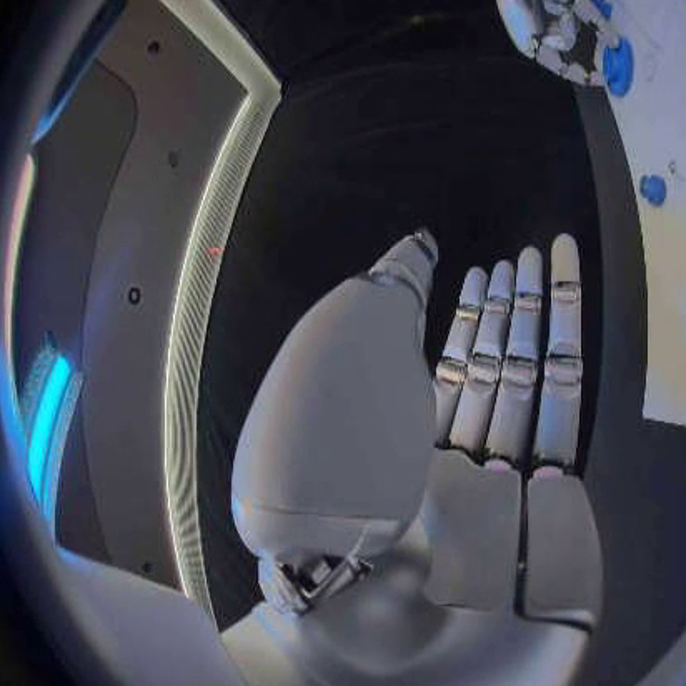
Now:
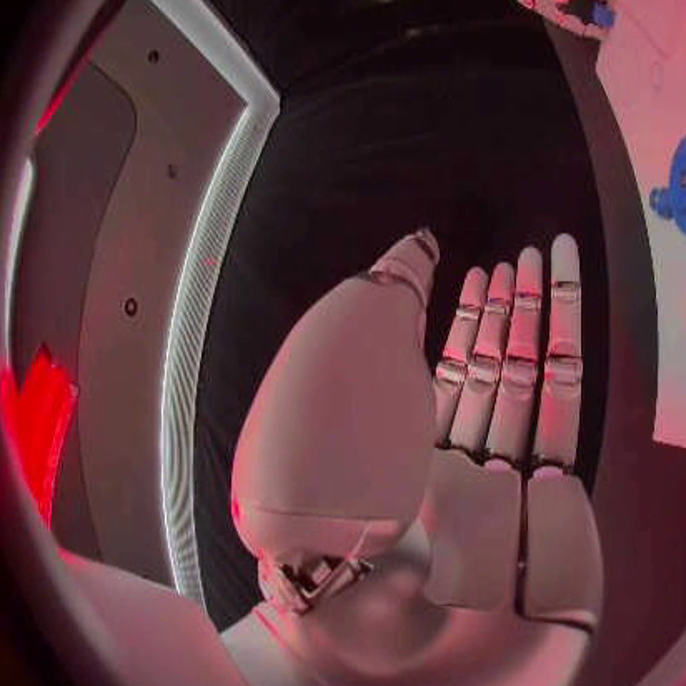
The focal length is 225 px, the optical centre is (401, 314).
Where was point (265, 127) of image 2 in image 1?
[266, 114]
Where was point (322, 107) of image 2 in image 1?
[323, 95]
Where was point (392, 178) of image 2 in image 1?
[393, 167]
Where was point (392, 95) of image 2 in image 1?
[393, 84]
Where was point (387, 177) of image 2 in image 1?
[388, 165]
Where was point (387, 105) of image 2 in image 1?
[388, 94]
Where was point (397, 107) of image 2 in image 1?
[398, 96]
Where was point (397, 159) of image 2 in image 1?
[398, 147]
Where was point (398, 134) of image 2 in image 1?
[400, 122]
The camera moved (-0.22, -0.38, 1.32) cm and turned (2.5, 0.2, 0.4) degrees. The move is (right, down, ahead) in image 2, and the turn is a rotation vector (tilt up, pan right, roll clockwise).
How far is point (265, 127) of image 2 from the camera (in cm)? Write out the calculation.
In image 1: (266, 114)
Lens distortion: too large to triangulate
Depth ~ 117.4 cm
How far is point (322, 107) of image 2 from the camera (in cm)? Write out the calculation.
In image 1: (323, 95)
Lens distortion: too large to triangulate
Depth ~ 101.1 cm
